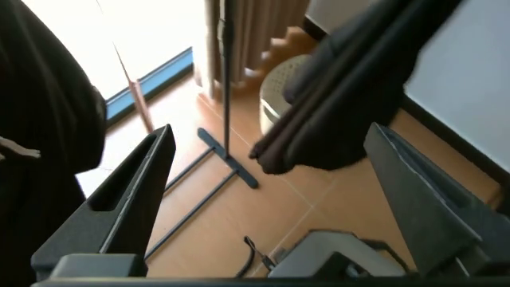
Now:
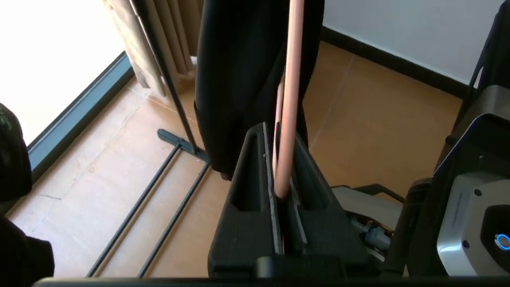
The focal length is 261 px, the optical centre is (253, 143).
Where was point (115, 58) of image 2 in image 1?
[179, 52]
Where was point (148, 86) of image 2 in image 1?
[201, 85]
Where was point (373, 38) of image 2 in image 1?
[422, 99]
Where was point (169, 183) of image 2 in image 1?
[195, 179]
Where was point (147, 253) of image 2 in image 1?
[160, 235]
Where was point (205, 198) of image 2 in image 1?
[222, 202]
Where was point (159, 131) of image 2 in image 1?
[199, 129]
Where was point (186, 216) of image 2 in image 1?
[202, 213]
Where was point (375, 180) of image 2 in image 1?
[383, 234]
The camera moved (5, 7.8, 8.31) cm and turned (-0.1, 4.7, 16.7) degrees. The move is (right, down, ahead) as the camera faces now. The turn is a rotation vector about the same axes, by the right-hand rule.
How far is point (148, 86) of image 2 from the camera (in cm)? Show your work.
Match in image 1: (201, 85)
Lens distortion: small
Without the rotation = (201, 85) rotated by (0.1, -4.7, -16.7) degrees = (164, 104)
Disparity in y = 104 - 86 = 18 px
Pixels from centre = 104 - 143 = -39 px
Depth = (focal length * move down - pixels from centre * move ahead) / disparity = (261 * 7.8 - (-39) * 8.31) / 18 = (2035.8 - (-324.09)) / 18 = 2359.89 / 18 = 131.1 cm
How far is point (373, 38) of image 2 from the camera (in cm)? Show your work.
Match in image 1: (422, 99)
Lens distortion: small
Without the rotation = (422, 99) rotated by (0.1, -4.7, -16.7) degrees = (375, 59)
Disparity in y = 59 - 38 = 21 px
Pixels from centre = 59 - 143 = -84 px
Depth = (focal length * move down - pixels from centre * move ahead) / disparity = (261 * 7.8 - (-84) * 8.31) / 21 = (2035.8 - (-698.04)) / 21 = 2733.84 / 21 = 130.2 cm
